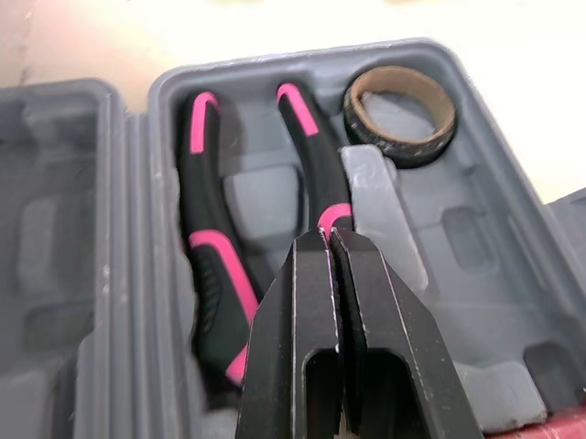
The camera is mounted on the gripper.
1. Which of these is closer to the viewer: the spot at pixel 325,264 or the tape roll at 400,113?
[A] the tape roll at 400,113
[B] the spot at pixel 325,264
B
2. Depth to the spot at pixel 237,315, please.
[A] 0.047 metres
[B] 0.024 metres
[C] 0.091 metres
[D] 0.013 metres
C
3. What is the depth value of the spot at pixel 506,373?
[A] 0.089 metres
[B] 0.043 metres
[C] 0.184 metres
A
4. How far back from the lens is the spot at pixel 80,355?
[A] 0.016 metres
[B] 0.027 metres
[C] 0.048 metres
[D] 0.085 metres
D
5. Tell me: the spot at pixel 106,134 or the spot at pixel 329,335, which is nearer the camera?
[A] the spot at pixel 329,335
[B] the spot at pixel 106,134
A
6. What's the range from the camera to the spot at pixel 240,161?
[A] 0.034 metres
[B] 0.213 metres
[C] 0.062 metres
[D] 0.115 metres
D
